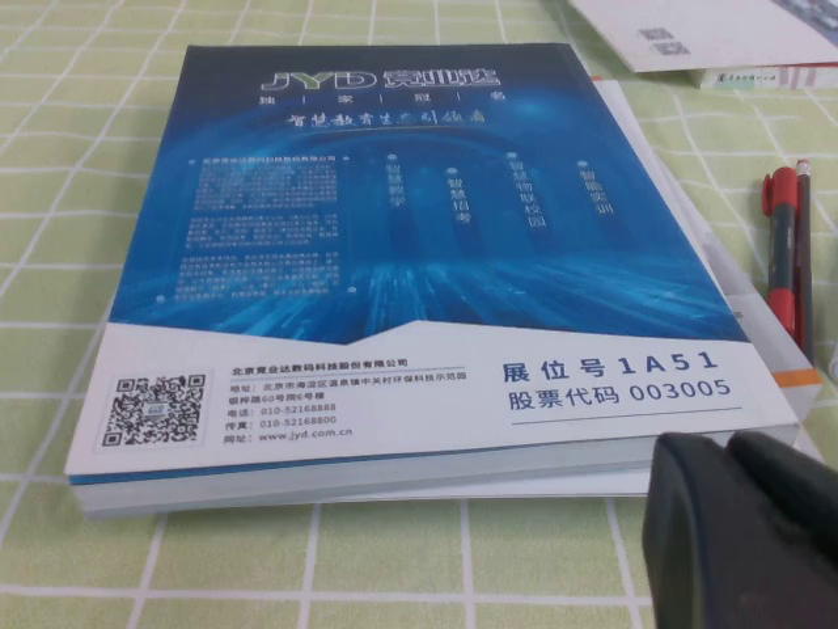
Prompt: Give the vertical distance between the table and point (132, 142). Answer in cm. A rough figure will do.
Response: It's 0 centimetres up.

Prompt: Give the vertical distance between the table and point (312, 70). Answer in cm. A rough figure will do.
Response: It's 5 centimetres up.

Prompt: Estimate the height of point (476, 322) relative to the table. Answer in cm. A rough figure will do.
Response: It's 4 centimetres up.

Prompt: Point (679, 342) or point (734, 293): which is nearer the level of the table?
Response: Point (734, 293) is lower.

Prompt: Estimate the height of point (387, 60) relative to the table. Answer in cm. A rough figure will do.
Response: It's 5 centimetres up.

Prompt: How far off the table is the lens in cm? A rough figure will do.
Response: It's 22 centimetres up.

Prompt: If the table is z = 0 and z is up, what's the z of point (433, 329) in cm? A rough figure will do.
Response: It's 4 centimetres up.

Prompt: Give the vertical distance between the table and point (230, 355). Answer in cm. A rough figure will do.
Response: Its height is 4 centimetres.

